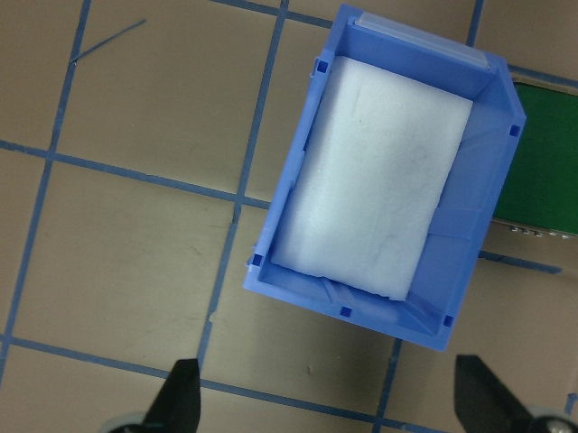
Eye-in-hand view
**Which way should you move, and how far in each direction, so you point directly at the blue bin seen at (464, 71)?**
right: 0.179 m / up: 0.186 m

**Is the gripper going to be short of the blue bin seen at (464, 71) even after moving 0.8 m in the direction it points? Return a boolean.**
false

